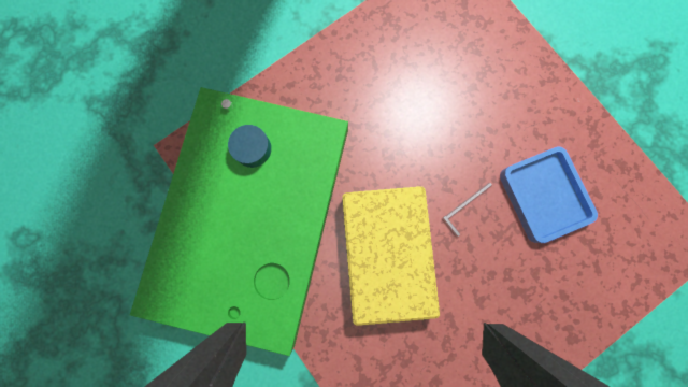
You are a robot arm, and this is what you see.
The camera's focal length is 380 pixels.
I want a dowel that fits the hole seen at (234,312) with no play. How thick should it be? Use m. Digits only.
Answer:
0.01
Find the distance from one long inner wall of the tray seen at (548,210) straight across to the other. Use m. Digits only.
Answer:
0.05
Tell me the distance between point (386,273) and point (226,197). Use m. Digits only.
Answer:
0.14
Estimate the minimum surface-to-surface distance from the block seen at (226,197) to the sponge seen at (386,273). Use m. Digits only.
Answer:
0.01
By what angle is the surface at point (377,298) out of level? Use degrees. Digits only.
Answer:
0
